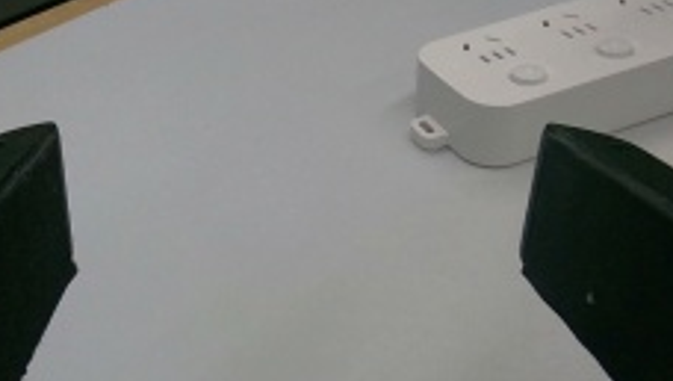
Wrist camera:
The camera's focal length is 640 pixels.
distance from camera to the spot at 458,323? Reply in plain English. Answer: Depth: 22.6 cm.
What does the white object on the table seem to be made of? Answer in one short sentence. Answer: It seems to be made of plastic.
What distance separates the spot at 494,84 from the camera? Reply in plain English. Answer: Roughly 28.4 cm.
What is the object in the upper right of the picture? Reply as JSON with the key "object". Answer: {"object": "power strip"}
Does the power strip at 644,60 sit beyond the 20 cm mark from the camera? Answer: Yep.
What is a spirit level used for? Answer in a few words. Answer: Checking if surfaces are level
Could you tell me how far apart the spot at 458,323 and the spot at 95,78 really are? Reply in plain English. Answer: Looks like 29.1 cm.
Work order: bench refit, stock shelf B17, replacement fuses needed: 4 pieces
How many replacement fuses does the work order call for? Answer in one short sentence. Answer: The work order calls for 4 replacement fuses.
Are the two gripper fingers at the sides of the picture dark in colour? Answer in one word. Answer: Yes
